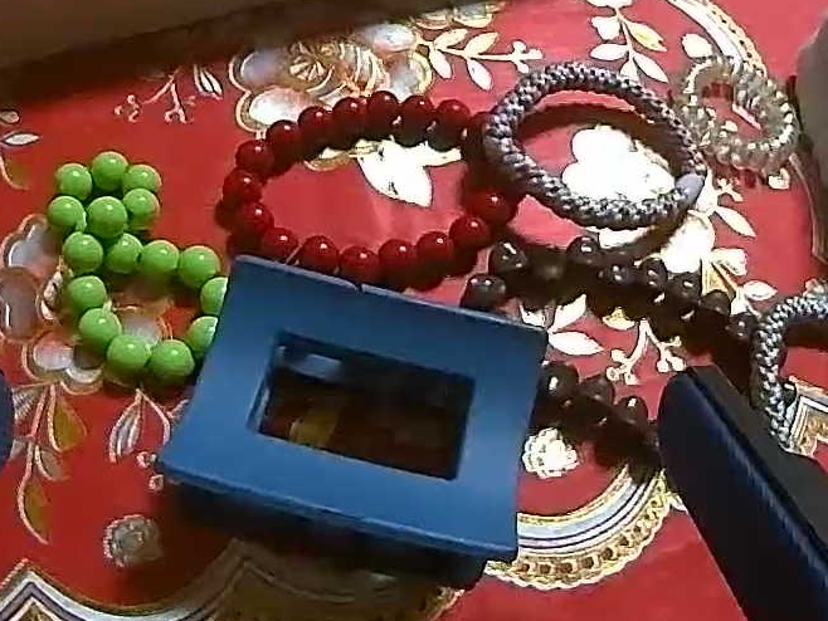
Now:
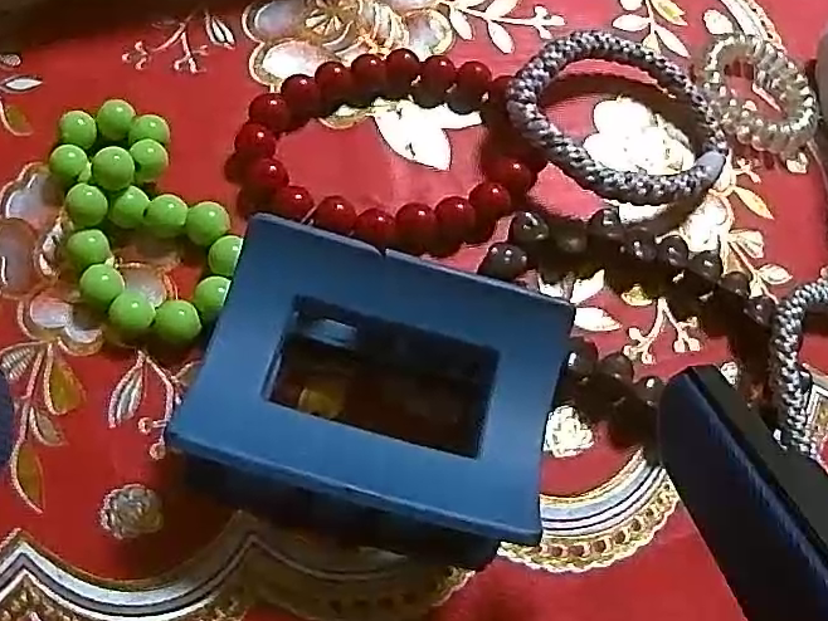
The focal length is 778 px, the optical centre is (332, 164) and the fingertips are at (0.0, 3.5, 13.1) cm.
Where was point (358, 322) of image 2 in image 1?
[340, 355]
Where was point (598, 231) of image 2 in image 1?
[576, 258]
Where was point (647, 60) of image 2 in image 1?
[623, 88]
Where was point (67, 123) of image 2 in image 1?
[63, 175]
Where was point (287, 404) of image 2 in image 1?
[277, 435]
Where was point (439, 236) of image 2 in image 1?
[421, 270]
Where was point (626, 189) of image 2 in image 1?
[602, 215]
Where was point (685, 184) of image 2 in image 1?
[662, 207]
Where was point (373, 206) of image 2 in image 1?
[355, 244]
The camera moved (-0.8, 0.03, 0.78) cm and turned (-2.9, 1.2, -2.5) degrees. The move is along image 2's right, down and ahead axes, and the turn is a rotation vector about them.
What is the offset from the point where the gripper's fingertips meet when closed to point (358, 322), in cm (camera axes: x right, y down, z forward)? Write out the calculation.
Match in image 1: (340, 355)
Lens distortion: small
With the camera's turn undone = (340, 355) rotated by (2.9, -1.2, 2.5) degrees = (316, 314)
Shift in x = 316 - 358 = -42 px
Pixels from centre = 316 - 332 = -16 px
Depth = (focal length * move right - pixels from centre * move ahead) / shift = (778 * (-0.8) - (-16) * 0.78) / (-42) = (-622.4 - (-12.48)) / (-42) = -609.92 / (-42) = 14.5 cm
Right of the camera = (x - centre x) * depth / focal length = (358 - 332) * 14.5 / 778 = 0.5 cm
Down from the camera = (y - centre y) * depth / focal length = (322 - 164) * 14.5 / 778 = 2.9 cm
From the fingertips = (right, down, depth) - fingertips = (0.5, 2.9, 14.5) - (0.0, 3.5, 13.1) = (0.5, -0.6, 1.4) cm
Between the fingers? no
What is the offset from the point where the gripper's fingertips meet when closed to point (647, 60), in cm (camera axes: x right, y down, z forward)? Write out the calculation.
Match in image 1: (623, 88)
Lens distortion: too large to triangulate
Depth ~ 19.9 cm
Right of the camera ~ 8.6 cm
Down from the camera ~ -2.8 cm
From the fingertips = (right, down, depth) - fingertips = (8.6, -2.8, 19.9) - (0.0, 3.5, 13.1) = (8.6, -6.3, 6.8) cm
Between the fingers? no
